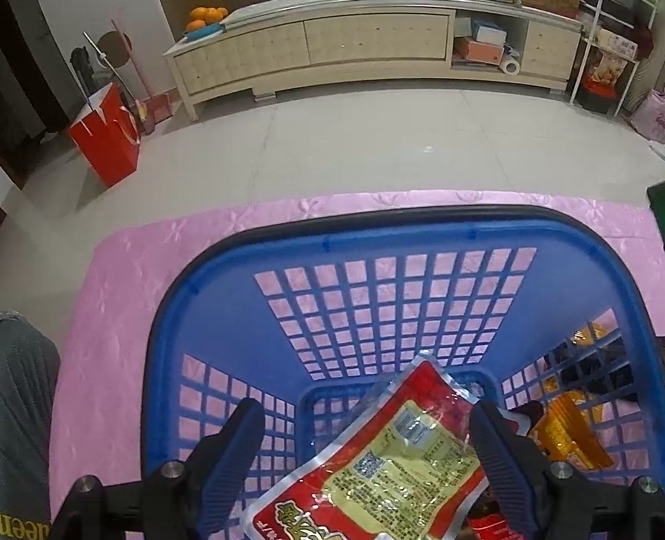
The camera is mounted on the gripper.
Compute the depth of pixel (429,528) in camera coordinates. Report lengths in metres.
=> I'd say 0.116 metres.
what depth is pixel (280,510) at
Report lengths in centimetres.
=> That's 12.0 centimetres.
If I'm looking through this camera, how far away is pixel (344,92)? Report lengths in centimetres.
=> Approximately 124.5 centimetres.
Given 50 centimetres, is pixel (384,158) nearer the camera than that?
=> no
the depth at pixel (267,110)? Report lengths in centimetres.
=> Looks like 125.3 centimetres.
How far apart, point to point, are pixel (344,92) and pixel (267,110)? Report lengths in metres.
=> That's roughly 0.324 metres.
